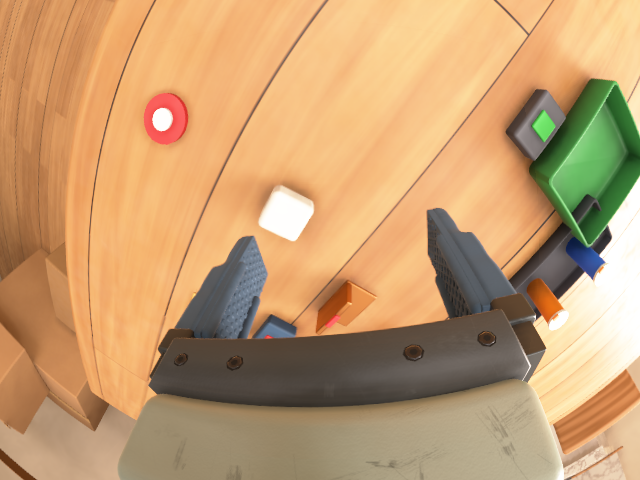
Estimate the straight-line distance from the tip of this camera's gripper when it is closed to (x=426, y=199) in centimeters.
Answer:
11.0

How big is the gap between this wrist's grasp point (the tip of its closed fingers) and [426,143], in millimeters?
116

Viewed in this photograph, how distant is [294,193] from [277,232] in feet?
0.113

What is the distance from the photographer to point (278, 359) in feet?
0.205

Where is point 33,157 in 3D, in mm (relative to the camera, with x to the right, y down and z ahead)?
(-1755, -505, 1004)

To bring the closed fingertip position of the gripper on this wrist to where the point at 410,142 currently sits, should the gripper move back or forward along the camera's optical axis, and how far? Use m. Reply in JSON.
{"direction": "forward", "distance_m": 0.048}

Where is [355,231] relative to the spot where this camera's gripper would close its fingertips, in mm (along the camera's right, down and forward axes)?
(19, -10, 90)

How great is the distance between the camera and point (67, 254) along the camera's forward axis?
0.980 ft

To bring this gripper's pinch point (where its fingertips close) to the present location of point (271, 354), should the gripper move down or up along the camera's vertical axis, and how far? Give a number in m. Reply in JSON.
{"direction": "down", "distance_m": 0.026}

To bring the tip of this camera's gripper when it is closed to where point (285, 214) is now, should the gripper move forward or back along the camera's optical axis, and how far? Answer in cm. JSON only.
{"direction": "forward", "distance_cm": 6.3}

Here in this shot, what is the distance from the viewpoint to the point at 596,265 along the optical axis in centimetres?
17.6

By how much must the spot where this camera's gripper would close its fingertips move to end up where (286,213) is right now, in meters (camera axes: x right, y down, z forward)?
(-0.038, -0.023, 0.062)

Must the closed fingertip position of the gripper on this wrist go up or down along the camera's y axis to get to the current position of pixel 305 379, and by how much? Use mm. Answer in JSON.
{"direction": "down", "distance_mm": 28}

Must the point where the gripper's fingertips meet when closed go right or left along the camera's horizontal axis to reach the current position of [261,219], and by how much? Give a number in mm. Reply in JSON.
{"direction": "left", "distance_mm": 59}

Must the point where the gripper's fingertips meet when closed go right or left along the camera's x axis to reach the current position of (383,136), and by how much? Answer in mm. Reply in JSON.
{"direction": "right", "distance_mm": 37}

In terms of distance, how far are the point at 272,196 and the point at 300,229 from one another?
0.116 feet

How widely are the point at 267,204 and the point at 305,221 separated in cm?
3.3

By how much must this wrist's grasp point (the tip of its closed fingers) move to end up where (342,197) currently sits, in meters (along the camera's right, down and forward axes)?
(0.006, -0.038, 0.075)

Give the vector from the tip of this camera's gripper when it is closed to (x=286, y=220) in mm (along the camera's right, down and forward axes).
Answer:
(-39, -18, 66)

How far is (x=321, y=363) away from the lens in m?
0.059
